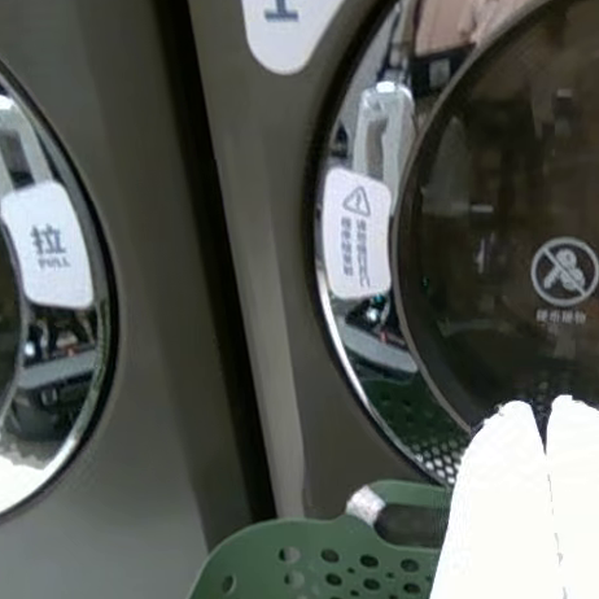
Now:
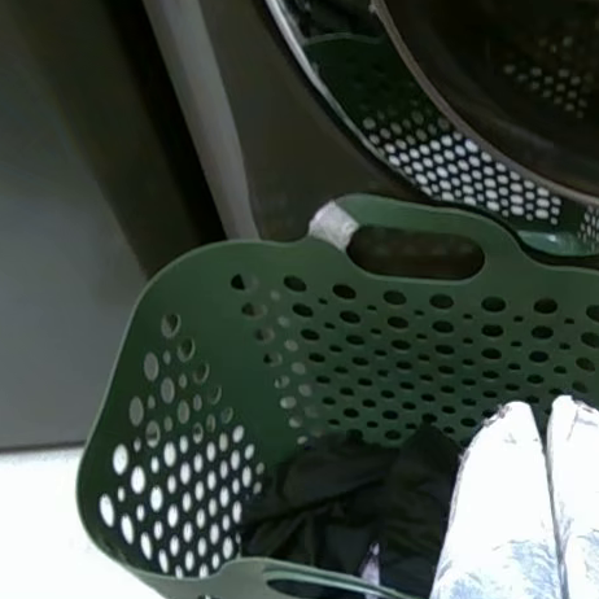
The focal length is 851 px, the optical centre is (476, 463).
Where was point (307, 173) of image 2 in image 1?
[355, 477]
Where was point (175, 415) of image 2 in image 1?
out of view
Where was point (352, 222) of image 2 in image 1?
[379, 501]
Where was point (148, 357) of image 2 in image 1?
out of view
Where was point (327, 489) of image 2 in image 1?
out of view
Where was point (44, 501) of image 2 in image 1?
out of view
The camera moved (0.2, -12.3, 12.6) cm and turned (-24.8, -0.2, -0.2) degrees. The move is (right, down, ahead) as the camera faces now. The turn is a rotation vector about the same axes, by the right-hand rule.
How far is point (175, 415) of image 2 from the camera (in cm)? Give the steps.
Same point in image 1: out of view, so can't triangulate
Estimated depth ≈ 64.4 cm
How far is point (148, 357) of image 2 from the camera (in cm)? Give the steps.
Same point in image 1: out of view, so can't triangulate
Estimated depth ≈ 60.4 cm
